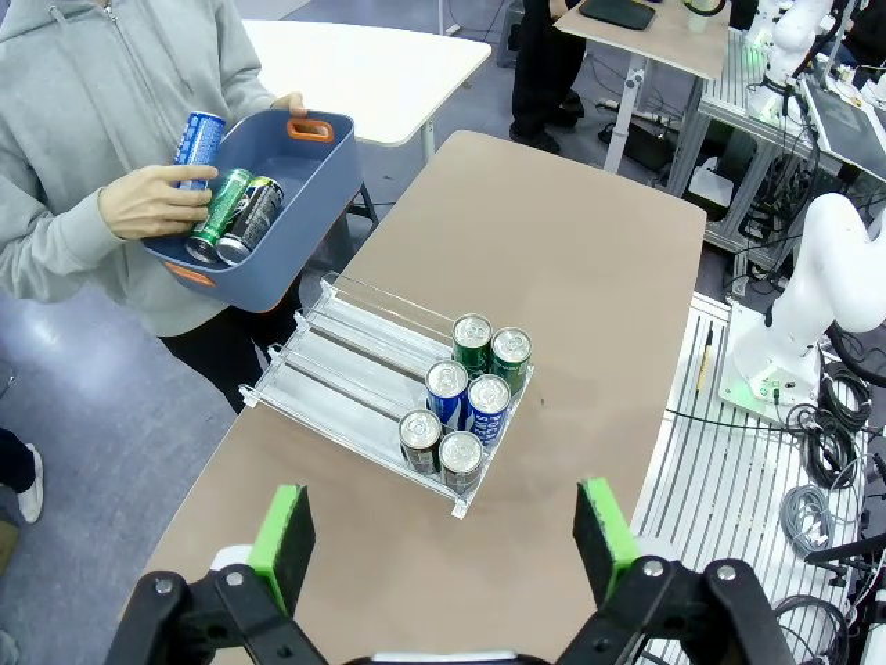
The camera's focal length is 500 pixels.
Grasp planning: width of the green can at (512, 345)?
1.8 in
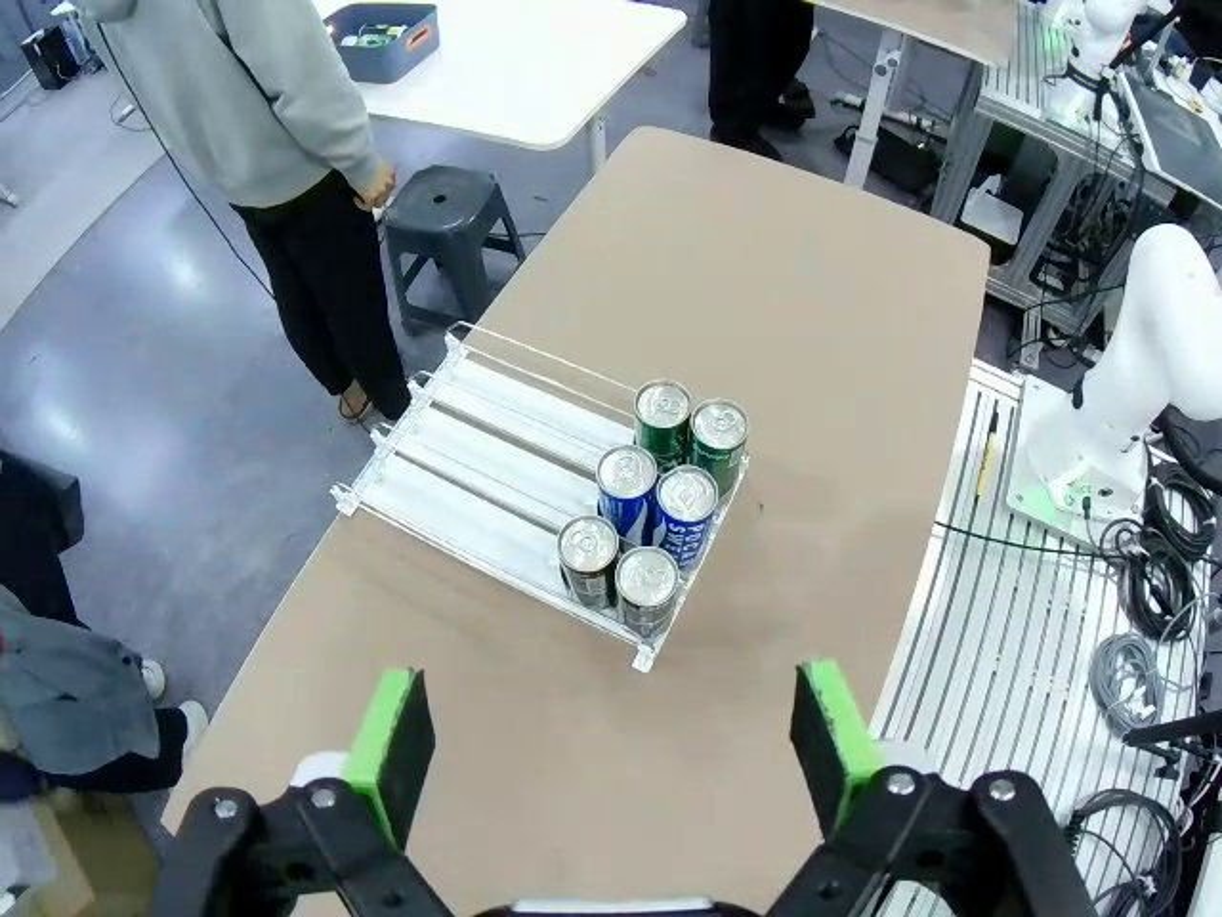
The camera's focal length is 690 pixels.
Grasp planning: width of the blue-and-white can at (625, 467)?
1.8 in
